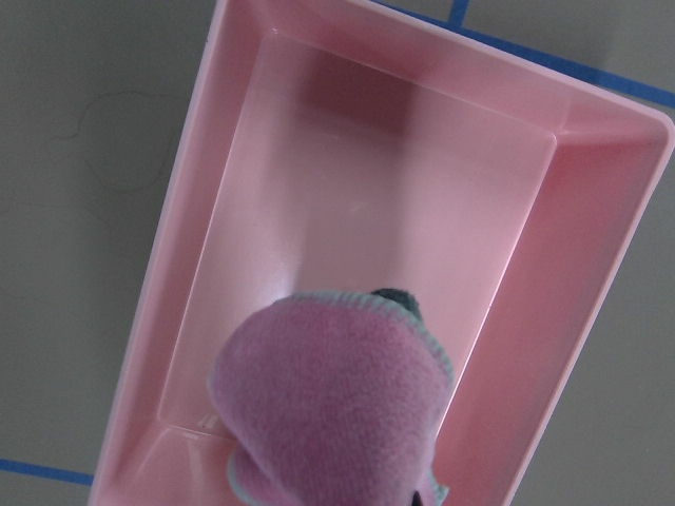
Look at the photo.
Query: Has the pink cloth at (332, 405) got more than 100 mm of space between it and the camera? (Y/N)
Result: Y
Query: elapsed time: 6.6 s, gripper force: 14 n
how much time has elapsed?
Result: 6.6 seconds have elapsed.
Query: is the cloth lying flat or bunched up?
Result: it's bunched up and bulging rather than lying flat.
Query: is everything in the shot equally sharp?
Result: no, the fabric close to the camera looks a bit blurry compared with the rest.
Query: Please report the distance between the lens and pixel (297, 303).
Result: 199 mm
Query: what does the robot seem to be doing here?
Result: it looks like it's moving a cloth into or out of a container.
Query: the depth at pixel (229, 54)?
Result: 257 mm
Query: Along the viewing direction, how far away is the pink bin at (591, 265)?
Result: 289 mm
